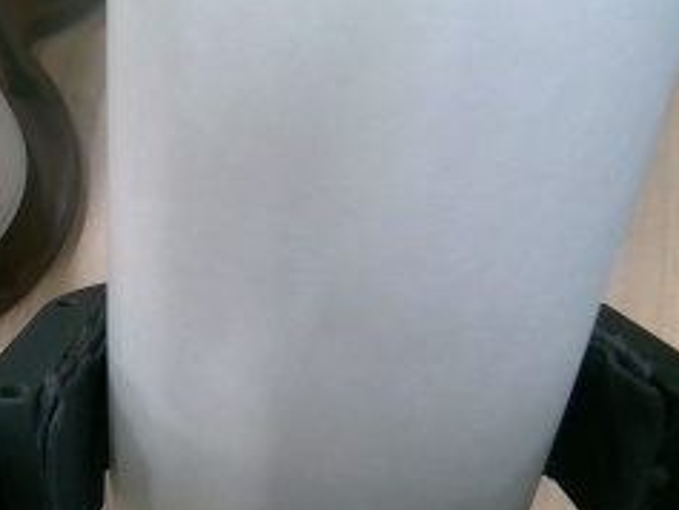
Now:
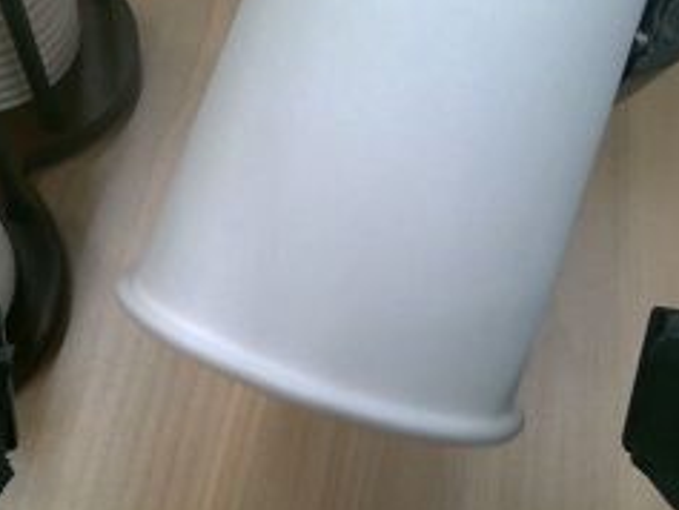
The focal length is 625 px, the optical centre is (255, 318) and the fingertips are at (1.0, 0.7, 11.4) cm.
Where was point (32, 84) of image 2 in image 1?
out of view
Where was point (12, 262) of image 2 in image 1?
[22, 143]
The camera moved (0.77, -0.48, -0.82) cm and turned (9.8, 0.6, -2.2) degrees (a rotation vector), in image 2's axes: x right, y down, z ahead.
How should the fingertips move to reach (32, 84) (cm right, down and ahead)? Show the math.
Same point in image 1: out of view, so can't triangulate
Depth ≈ 20.3 cm
Right of the camera = (x − centre x) × depth / focal length = (32 − 255) × 20.3 / 625 = -7.2 cm
Down from the camera = (y − centre y) × depth / focal length = (84 − 318) × 20.3 / 625 = -7.6 cm
From the fingertips = (right, down, depth) − fingertips = (-7.2, -7.6, 20.3) − (1.0, 0.7, 11.4) = (-8.2, -8.3, 8.9) cm
Between the fingers? no
